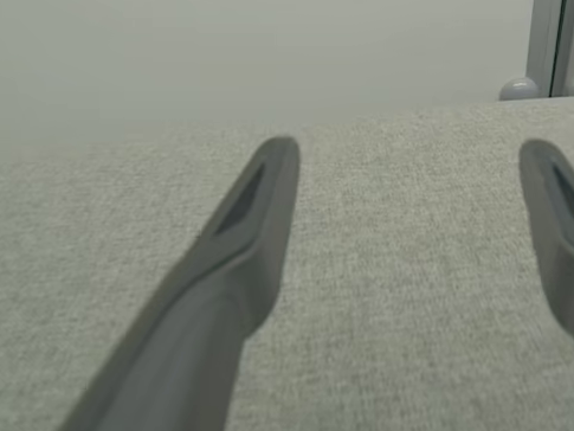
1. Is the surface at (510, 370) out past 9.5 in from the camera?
No.
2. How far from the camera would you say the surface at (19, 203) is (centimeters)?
22.6 cm.
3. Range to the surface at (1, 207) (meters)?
0.225 m.
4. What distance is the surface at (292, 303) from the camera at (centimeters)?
16.1 cm.
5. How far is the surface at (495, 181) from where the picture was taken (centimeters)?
19.5 cm.
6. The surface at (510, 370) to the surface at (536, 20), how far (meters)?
0.453 m.
